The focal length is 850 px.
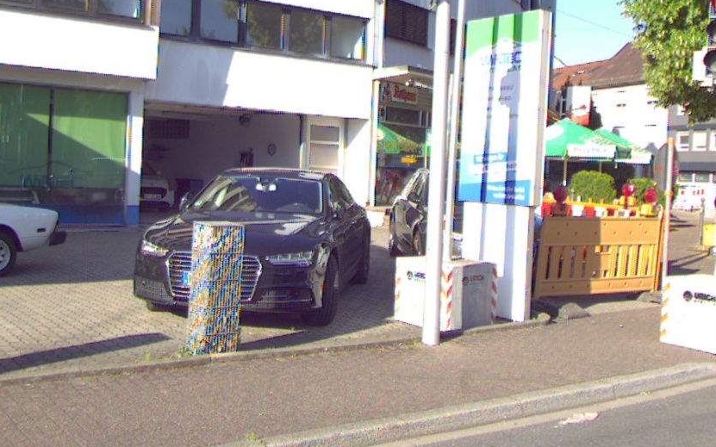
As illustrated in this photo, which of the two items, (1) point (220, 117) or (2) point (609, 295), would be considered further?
(1) point (220, 117)

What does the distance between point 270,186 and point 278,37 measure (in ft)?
31.4

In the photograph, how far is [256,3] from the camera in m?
23.4

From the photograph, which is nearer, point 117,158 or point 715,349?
point 715,349

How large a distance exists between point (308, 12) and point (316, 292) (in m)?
16.0

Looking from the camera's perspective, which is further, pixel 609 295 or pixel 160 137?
pixel 160 137

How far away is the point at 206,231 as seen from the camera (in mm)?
6328

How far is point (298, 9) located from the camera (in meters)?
22.9

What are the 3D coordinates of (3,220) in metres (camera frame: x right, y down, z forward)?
(-4.44, -0.03, 10.28)

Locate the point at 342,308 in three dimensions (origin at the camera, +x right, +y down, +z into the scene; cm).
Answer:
(-18, 84, 876)

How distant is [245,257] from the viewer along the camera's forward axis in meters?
7.61

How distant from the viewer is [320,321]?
800 centimetres

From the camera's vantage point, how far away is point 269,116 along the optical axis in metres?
23.6

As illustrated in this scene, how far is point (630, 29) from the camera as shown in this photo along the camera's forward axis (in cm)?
1793

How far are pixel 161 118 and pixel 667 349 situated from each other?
21175 millimetres

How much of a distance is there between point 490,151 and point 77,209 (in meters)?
11.0

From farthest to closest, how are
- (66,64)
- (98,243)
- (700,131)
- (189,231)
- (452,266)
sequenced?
(700,131)
(66,64)
(98,243)
(452,266)
(189,231)

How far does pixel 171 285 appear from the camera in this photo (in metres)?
7.52

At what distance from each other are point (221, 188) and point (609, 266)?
4844 millimetres

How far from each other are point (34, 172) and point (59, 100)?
1522 millimetres

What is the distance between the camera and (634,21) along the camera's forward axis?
17929mm

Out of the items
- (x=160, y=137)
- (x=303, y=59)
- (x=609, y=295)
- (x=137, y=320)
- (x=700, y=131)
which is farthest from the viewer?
(x=700, y=131)

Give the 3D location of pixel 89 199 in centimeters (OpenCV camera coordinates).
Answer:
(-565, -49, 1735)
